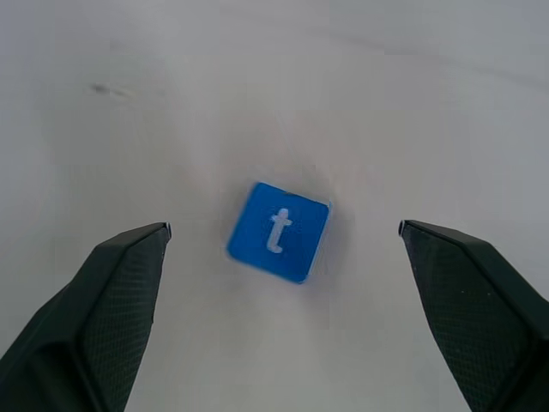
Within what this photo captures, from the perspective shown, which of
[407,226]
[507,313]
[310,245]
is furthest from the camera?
[310,245]

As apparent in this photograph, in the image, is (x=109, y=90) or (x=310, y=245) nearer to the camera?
(x=310, y=245)

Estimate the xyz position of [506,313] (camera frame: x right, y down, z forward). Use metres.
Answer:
(0.043, 0.019, 0.060)

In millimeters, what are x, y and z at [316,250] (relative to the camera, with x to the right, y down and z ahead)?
(19, 18, 140)

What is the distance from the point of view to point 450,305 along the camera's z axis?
7.6 centimetres

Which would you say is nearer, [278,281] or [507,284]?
[507,284]

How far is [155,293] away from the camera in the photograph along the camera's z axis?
0.092 metres

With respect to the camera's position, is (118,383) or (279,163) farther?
(279,163)

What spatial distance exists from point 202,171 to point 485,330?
0.132 m

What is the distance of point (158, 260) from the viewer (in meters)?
0.093

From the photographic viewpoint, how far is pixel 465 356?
71mm

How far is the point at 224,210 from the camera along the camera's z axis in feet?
0.504

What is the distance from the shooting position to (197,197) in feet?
0.519

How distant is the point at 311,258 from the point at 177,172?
0.257ft

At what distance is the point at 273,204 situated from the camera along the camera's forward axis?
0.147 meters

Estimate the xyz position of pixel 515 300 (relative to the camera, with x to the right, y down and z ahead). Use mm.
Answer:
(44, 17, 60)

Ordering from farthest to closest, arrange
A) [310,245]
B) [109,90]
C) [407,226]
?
[109,90]
[310,245]
[407,226]

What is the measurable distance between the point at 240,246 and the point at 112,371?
3.17 inches

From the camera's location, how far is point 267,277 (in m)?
0.138

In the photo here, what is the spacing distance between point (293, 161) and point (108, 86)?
11.9 centimetres

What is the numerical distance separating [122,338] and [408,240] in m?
0.079

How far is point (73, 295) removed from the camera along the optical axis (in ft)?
0.204

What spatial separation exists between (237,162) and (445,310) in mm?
113
